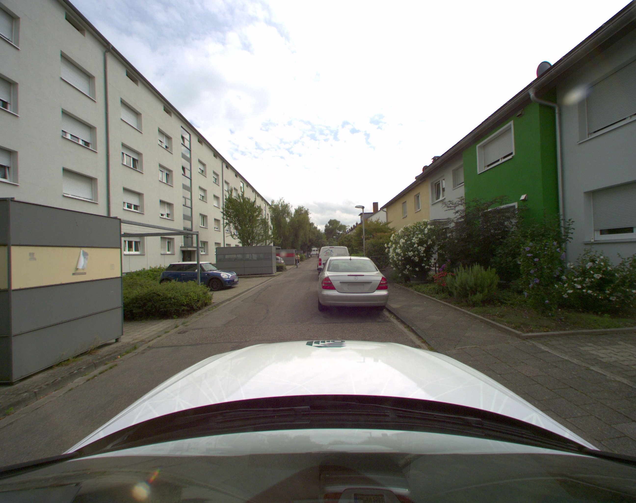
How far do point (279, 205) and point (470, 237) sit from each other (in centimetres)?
4671

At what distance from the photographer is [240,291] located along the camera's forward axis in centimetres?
1067

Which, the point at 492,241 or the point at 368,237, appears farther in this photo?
the point at 368,237

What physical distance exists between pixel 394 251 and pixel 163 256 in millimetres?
17597

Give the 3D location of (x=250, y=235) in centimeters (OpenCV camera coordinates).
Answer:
(-721, -141, 2393)

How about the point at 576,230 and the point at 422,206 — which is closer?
the point at 576,230

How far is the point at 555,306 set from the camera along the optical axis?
5.23 m

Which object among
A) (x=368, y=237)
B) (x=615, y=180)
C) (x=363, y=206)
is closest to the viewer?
(x=615, y=180)

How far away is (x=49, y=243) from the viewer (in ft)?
10.8

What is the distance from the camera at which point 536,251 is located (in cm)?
468

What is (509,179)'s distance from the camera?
26.4 ft

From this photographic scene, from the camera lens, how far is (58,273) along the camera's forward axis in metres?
3.42

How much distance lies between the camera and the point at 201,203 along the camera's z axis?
24761mm

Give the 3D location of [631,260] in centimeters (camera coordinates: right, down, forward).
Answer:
(685, 23, 528)

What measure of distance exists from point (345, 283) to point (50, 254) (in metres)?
4.97

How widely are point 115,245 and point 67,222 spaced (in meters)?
0.92

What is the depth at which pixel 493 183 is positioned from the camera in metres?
8.78

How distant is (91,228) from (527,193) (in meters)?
10.8

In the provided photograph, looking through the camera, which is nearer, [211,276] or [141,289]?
[141,289]

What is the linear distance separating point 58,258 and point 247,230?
68.6 ft

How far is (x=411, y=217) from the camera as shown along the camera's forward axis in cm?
1806

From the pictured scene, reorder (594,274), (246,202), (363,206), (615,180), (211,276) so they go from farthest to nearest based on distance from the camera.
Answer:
(246,202)
(363,206)
(211,276)
(615,180)
(594,274)

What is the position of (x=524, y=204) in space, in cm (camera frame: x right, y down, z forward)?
(634, -139, 746)
